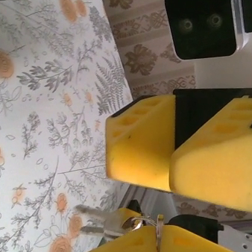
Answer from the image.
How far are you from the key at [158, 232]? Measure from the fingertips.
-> 0.011 m.
